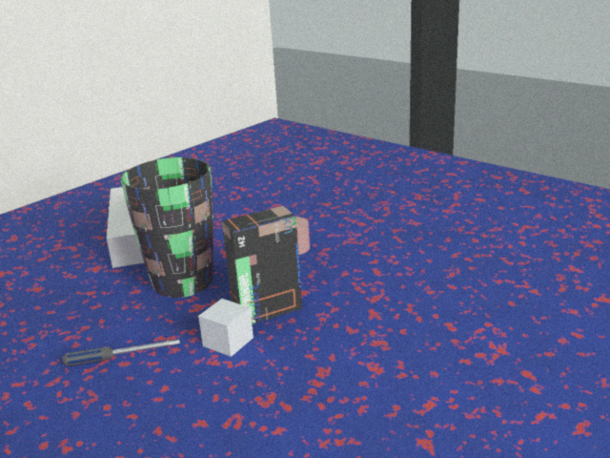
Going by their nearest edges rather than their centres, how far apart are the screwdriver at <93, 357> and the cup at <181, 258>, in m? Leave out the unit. 0.091
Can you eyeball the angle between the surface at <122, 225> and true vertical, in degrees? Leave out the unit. 90
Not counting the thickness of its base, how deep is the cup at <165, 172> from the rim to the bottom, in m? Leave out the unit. 0.128
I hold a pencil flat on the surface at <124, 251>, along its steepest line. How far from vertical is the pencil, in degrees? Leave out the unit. 0
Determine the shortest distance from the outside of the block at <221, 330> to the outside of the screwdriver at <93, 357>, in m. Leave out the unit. 0.022
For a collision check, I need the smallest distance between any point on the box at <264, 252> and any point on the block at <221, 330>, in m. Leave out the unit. 0.010
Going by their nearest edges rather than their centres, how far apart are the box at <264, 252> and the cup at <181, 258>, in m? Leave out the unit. 0.049
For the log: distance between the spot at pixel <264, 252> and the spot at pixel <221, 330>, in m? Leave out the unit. 0.088
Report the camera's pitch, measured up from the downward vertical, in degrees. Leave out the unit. 64
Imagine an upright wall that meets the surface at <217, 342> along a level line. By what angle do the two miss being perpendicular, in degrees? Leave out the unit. 90
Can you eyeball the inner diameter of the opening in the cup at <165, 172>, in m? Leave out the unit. 0.092
